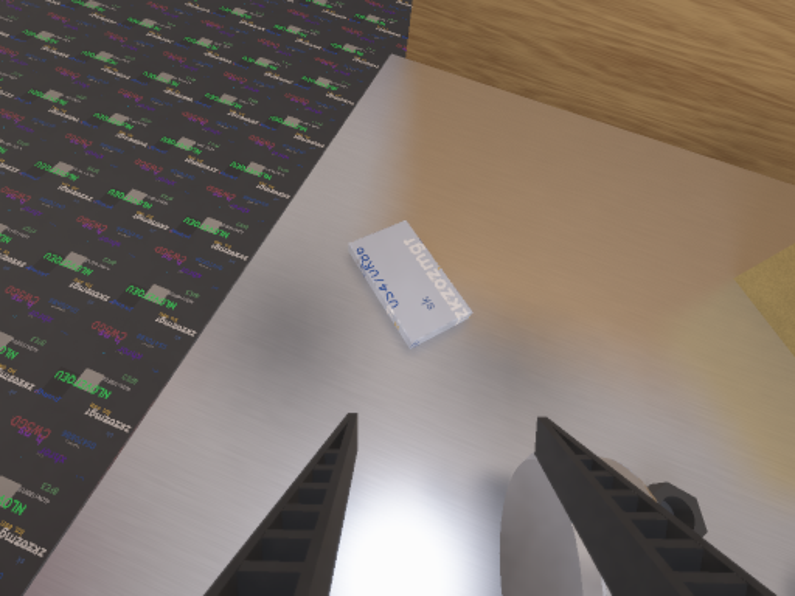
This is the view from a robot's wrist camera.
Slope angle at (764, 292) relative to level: 78°
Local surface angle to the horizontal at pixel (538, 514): 90°
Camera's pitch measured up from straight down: 29°
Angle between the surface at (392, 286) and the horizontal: 0°
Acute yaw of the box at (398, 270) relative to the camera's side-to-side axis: 59°
